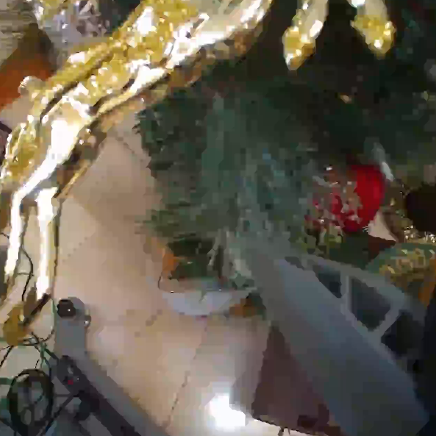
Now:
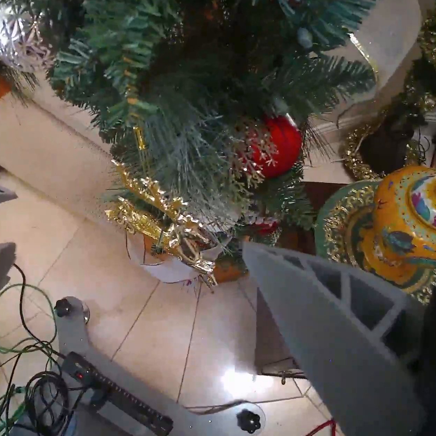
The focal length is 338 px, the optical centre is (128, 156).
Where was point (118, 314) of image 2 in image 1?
[121, 327]
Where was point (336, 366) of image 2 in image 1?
on the gripper
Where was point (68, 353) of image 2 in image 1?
[61, 355]
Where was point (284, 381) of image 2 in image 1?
[280, 432]
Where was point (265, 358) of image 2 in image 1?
[265, 405]
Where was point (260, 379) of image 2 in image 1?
[255, 423]
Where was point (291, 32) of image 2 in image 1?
[408, 61]
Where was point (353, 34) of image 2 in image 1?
out of view
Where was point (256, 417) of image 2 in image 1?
out of view
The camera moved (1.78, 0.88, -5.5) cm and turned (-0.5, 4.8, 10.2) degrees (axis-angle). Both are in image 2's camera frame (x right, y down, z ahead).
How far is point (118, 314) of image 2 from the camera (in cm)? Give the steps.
In image 1: (121, 327)
Lens distortion: too large to triangulate
Depth ≈ 119.9 cm
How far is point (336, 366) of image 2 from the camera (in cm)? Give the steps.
In image 1: it moves with the camera, so can't triangulate
Depth ≈ 6.4 cm
